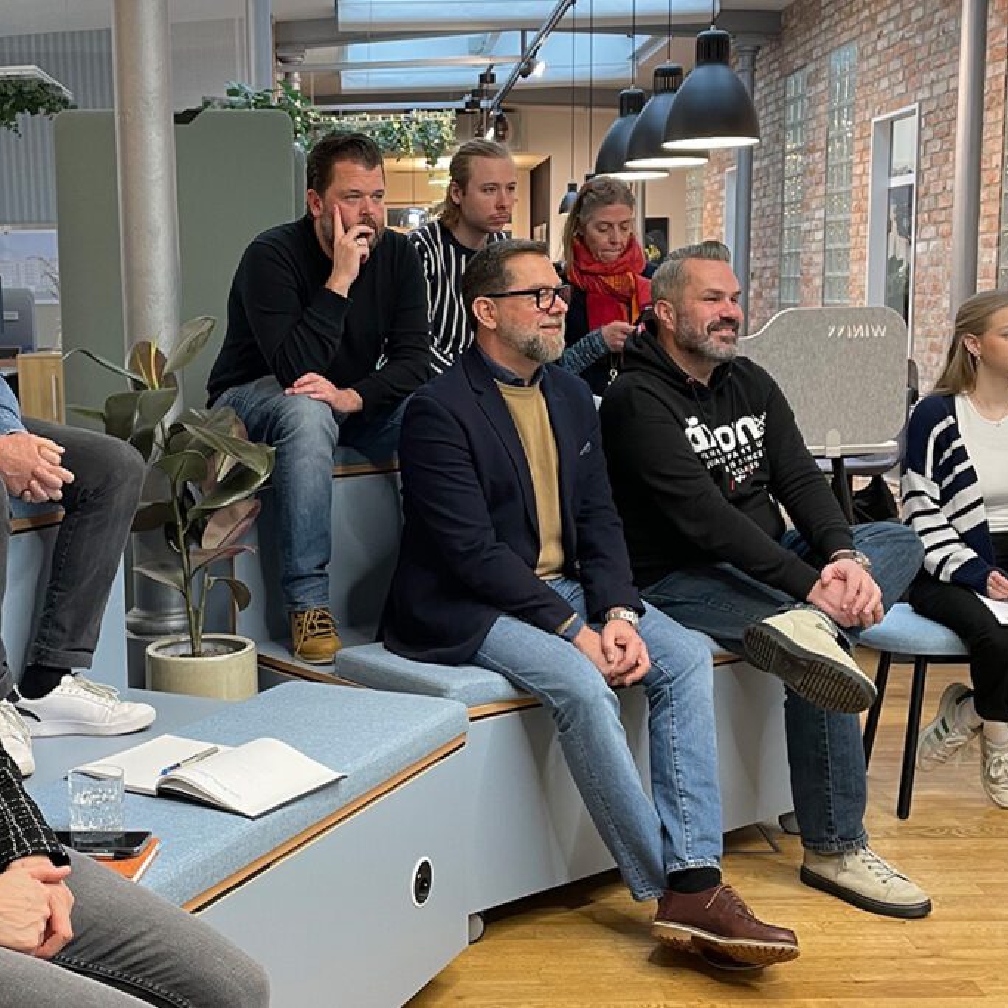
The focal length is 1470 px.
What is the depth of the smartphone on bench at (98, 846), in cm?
197.2
